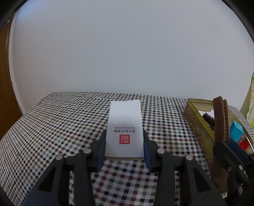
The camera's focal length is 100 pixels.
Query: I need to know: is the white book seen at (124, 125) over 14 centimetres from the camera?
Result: Nope.
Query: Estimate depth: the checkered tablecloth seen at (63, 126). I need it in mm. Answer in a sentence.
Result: In this image, the depth of the checkered tablecloth seen at (63, 126) is roughly 231 millimetres.
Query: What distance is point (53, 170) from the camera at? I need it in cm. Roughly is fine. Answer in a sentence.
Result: The z-distance from the camera to point (53, 170) is 5 centimetres.
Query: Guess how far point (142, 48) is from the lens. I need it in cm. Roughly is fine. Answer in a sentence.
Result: Point (142, 48) is at a depth of 29 centimetres.
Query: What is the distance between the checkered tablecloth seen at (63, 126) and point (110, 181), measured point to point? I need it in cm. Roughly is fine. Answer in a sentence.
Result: A straight line from the checkered tablecloth seen at (63, 126) to point (110, 181) would be 20 centimetres long.
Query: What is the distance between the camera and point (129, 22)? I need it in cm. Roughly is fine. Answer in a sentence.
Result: In this image, the depth of point (129, 22) is roughly 24 centimetres.
